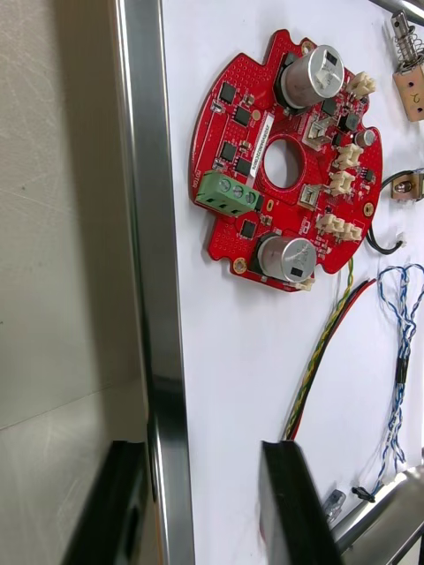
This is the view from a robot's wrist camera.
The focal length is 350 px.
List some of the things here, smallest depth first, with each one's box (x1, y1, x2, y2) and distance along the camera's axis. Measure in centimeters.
red circuit board: [190, 30, 382, 291]; 12.1 cm
black cable: [366, 170, 413, 255]; 18.6 cm
blue white twisted cable: [371, 264, 424, 496]; 23.3 cm

